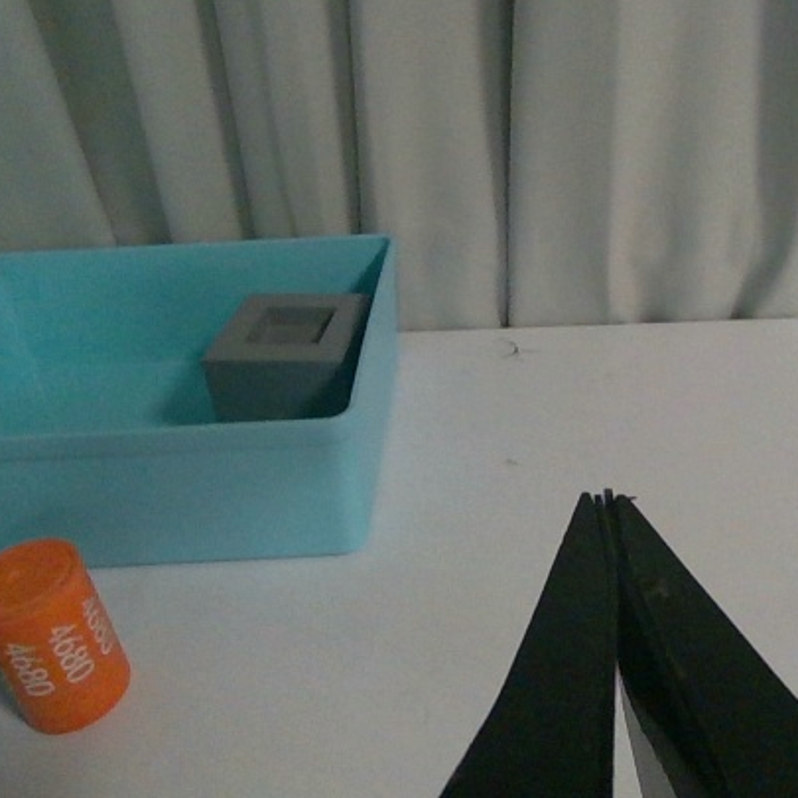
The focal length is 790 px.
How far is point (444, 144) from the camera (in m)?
0.588
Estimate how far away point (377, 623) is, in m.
0.415
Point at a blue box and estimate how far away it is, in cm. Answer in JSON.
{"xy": [46, 402], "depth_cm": 59.7}
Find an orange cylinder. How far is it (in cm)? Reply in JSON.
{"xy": [32, 609], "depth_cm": 32.7}
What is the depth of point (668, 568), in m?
0.083
